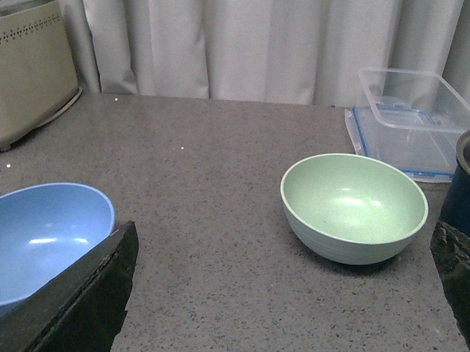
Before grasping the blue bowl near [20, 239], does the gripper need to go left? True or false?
True

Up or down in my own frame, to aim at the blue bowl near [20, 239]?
down

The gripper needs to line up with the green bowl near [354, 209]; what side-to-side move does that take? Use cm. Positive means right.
10.8

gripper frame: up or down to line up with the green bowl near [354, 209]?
down

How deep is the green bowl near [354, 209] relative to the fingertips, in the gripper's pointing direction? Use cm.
23.3

